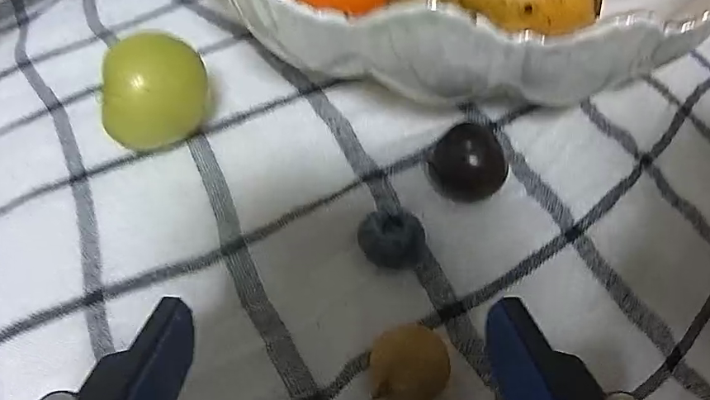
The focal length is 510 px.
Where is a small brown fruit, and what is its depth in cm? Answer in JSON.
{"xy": [409, 366], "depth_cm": 12.6}
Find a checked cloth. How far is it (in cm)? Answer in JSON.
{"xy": [16, 273], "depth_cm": 17.0}
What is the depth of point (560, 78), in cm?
15.9
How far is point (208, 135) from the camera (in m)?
0.211
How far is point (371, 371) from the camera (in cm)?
13.2
